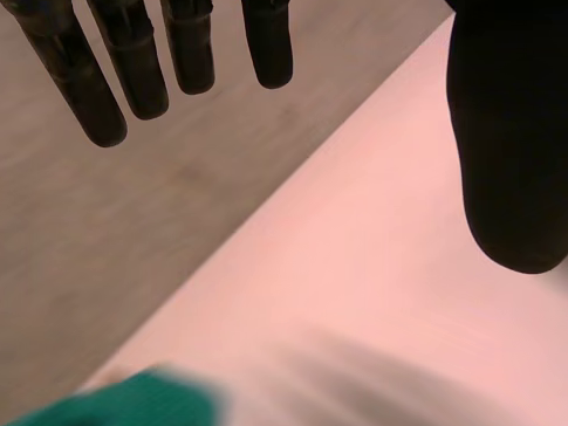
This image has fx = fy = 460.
Question: is the spot at (349, 226) more distant from the lens than the spot at (294, 148)
Answer: Nope

Question: whether the spot at (144, 253) is farther from the viewer than the spot at (187, 324)
Answer: Yep

Question: please estimate depth for the spot at (98, 281)
Tell me briefly.
Answer: 593 mm from the camera.

